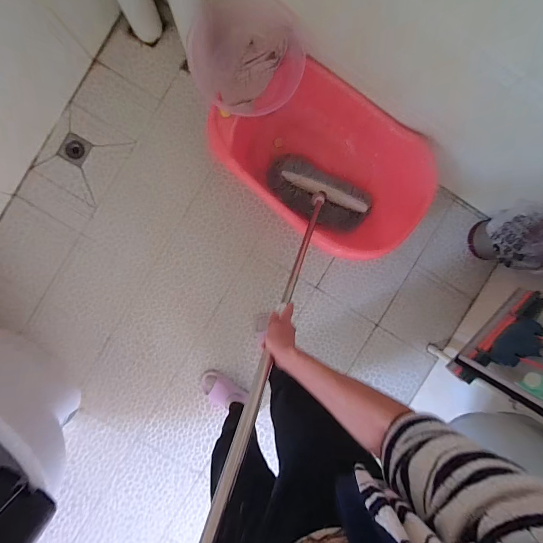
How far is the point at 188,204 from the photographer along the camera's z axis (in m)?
1.202

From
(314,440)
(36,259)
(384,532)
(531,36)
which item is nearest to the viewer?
(384,532)

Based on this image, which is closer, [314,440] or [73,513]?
[314,440]

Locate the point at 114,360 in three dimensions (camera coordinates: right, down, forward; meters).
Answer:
(-0.633, 0.357, 1.219)

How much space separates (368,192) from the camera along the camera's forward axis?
1139 mm

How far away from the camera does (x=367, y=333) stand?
1290 mm

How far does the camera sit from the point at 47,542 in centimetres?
128.5

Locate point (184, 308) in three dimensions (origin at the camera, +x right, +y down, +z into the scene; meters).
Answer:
(-0.354, 0.150, 1.228)

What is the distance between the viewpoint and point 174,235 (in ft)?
3.974

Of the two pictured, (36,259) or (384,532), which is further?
(36,259)

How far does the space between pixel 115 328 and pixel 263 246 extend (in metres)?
0.681

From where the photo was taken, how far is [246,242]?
4.005 ft

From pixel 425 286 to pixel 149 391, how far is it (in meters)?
1.242

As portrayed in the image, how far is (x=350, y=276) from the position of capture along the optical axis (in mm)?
1264

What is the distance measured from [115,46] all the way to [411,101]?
3.683 ft

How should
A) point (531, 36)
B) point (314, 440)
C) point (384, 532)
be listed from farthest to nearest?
point (531, 36) > point (314, 440) > point (384, 532)

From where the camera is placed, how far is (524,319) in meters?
1.010

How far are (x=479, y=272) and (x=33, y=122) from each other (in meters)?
1.881

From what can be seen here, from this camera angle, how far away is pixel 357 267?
1.257m

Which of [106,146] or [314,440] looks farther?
[106,146]

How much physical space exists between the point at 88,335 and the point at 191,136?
2.937ft

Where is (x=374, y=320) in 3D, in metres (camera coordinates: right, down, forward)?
(0.434, 0.206, 1.287)

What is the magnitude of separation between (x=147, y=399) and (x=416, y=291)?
1217 millimetres
